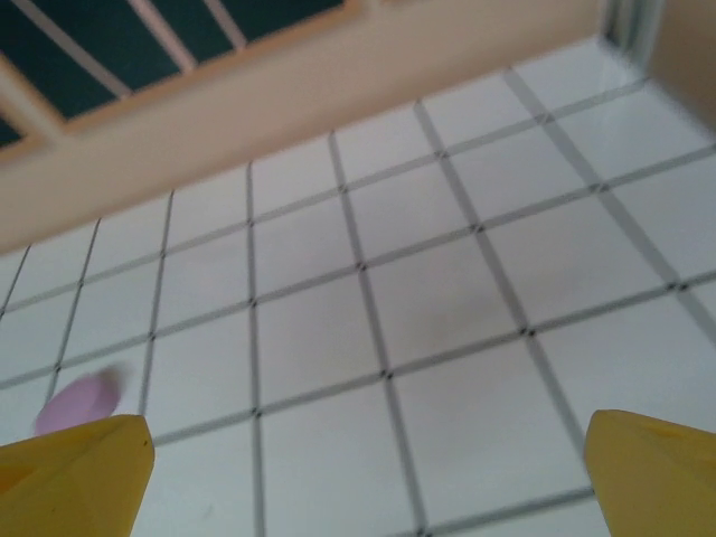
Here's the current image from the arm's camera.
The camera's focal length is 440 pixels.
does the point at (143,195) sit closer to the lens than the purple oval case at (76,401) does
Answer:
No
What distance is the point at (302,24) from the camera at? No need to be exact.
Answer:
The point at (302,24) lies at roughly 419 mm from the camera.
Need depth of the point at (376,502) from the camera. No need to be exact.
Answer:
Seen from the camera, the point at (376,502) lies at a depth of 264 mm.
